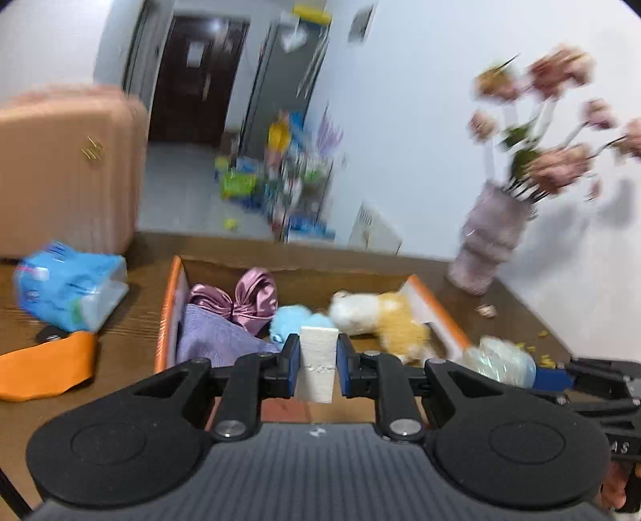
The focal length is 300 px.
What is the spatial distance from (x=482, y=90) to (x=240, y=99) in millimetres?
4473

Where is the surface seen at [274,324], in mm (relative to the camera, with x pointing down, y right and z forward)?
(64, -51, 330)

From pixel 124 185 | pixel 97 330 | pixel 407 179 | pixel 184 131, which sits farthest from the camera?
pixel 184 131

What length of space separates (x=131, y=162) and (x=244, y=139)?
2.713m

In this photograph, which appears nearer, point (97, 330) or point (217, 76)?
point (97, 330)

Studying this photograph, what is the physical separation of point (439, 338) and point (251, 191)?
2532 millimetres

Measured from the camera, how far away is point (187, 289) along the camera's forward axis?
0.330m

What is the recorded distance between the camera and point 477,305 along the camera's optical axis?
22.73 inches

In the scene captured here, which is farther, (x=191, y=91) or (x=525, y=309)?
(x=191, y=91)

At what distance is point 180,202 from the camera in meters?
2.385

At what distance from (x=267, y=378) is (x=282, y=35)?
3.052 m

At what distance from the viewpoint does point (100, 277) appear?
0.275 metres

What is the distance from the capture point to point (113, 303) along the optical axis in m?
0.304

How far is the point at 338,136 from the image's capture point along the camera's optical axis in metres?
1.936

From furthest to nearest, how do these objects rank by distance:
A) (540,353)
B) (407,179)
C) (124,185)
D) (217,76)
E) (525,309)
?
(217,76)
(407,179)
(525,309)
(540,353)
(124,185)

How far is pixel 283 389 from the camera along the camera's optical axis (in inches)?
3.61

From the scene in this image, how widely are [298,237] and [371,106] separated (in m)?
0.887

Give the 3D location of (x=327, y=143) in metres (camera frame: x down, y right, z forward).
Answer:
(-0.923, 0.054, 2.095)

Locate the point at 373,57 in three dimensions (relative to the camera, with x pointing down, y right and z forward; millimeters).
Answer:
(-1305, 336, 1508)

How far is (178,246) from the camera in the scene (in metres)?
0.472

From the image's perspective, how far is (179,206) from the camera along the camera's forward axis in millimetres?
2304

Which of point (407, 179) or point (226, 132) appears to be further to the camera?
point (226, 132)

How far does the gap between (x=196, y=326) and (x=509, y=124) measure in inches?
38.43
